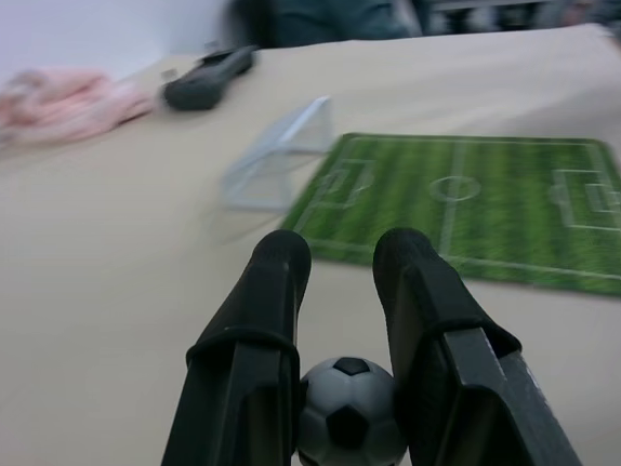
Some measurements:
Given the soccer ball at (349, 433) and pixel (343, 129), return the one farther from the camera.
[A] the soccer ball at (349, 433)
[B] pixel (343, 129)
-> [B]
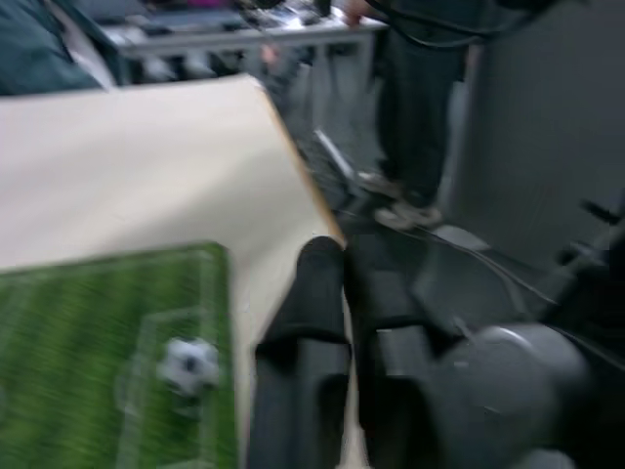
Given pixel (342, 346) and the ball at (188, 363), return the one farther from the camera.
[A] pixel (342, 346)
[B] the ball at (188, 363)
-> [B]
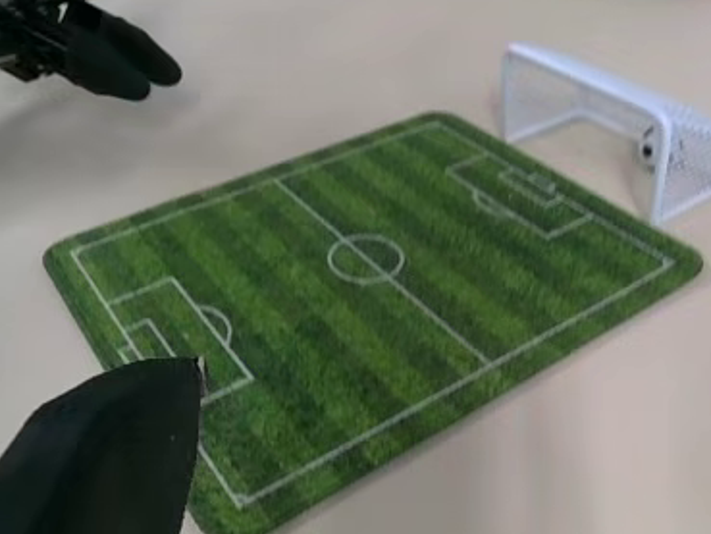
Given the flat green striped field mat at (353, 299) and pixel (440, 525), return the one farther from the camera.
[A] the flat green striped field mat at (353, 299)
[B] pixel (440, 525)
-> [A]
